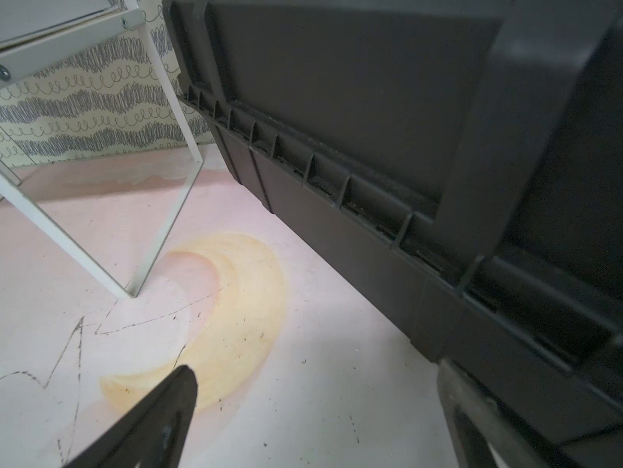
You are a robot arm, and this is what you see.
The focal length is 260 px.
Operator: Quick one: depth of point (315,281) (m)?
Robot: Estimated at 0.217 meters.
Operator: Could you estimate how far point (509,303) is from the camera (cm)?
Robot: That's 8.0 centimeters.
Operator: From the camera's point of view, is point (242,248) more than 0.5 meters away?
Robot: nope
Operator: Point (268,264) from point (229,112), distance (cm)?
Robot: Around 11.9 centimeters, point to point.
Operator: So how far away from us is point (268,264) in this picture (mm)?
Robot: 235 millimeters, roughly.
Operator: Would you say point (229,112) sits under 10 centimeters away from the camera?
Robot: nope
